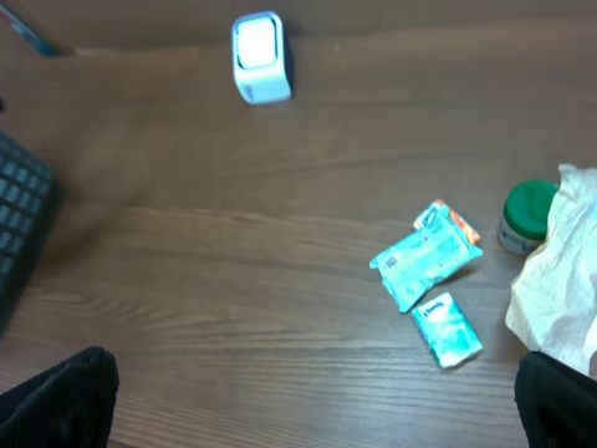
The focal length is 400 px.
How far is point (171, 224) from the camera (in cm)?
66.9
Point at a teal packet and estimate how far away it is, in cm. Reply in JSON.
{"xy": [443, 324], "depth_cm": 46.9}
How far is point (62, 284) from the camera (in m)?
0.679
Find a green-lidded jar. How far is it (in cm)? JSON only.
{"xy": [529, 203], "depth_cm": 44.3}
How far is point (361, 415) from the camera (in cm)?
47.9
